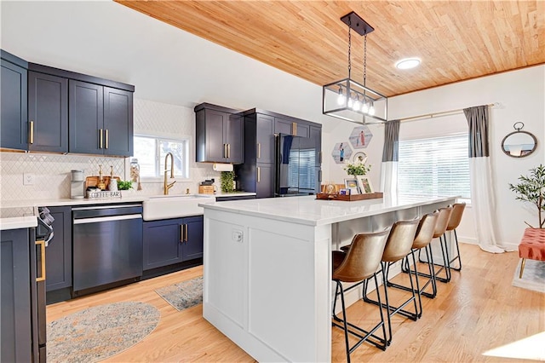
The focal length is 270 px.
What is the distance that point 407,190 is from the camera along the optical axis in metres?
5.52

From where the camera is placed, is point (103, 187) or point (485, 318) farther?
point (103, 187)

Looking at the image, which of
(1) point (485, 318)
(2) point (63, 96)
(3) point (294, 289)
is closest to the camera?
(3) point (294, 289)

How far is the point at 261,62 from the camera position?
4.08 meters

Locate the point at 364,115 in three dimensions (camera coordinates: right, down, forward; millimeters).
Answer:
(1074, -774, 3133)

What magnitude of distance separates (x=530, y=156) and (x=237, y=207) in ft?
16.0

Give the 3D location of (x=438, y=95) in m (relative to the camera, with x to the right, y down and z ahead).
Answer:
(3.15, -1.63, 5.08)

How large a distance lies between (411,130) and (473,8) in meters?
2.90

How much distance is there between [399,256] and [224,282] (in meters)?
1.37

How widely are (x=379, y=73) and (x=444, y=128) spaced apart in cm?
172

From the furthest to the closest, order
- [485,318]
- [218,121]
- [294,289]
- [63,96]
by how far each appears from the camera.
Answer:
[218,121], [63,96], [485,318], [294,289]

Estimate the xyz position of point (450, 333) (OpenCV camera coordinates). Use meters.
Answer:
(1.38, 1.18, 2.07)

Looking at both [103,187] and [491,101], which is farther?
[491,101]

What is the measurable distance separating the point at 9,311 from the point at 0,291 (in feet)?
0.38

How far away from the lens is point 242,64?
3939 millimetres

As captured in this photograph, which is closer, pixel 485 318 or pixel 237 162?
pixel 485 318

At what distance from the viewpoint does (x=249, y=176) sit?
4652mm

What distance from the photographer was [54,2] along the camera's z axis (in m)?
2.44

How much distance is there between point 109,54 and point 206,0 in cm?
135

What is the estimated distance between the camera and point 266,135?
186 inches

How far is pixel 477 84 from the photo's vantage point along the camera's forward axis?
466cm

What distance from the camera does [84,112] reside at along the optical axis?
294 centimetres

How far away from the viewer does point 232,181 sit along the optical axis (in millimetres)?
4844
